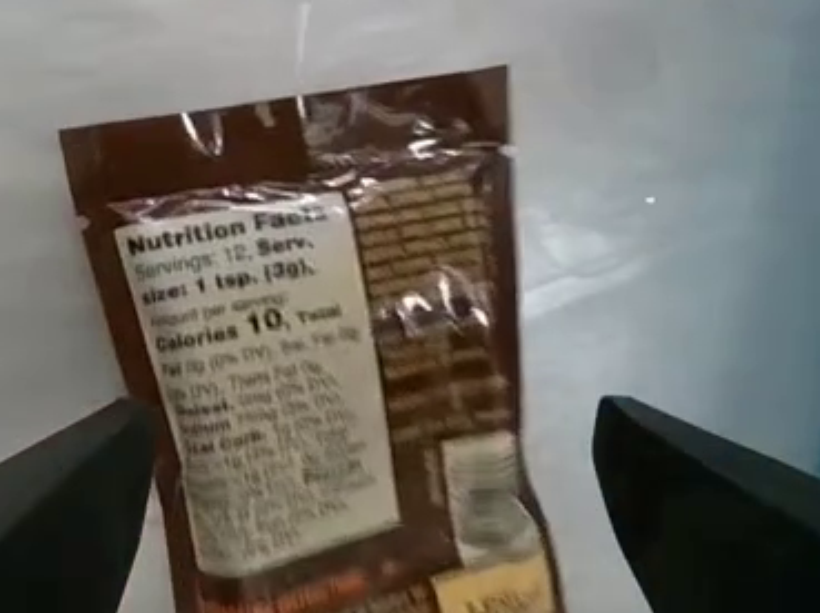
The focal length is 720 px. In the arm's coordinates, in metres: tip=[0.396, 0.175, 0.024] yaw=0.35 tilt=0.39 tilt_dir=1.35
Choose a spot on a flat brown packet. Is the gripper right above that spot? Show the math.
Flat brown packet: pixel (323, 349)
Going straight down, the gripper lands at: (351, 415)
Error right in the image ≈ -0.005 m
Error up in the image ≈ 0.012 m
Image right, in the arm's axes = (cos(yaw), sin(yaw)) = (cos(0.35), sin(0.35)) = (0.939, 0.343)
Image up, in the arm's axes = (-sin(yaw), cos(yaw)) = (-0.343, 0.939)
Move = error right · image right + error up · image up = -0.005 · (0.939, 0.343) + 0.012 · (-0.343, 0.939) = (-0.009, 0.010) m
New position = tip + move = (0.396, 0.175) + (-0.009, 0.010) = (0.387, 0.185) m
Length of the move = √((-0.009)² + 0.010²) = 0.013 m
Lined up (within 0.02 m)? 0.013 < 0.02, so yes
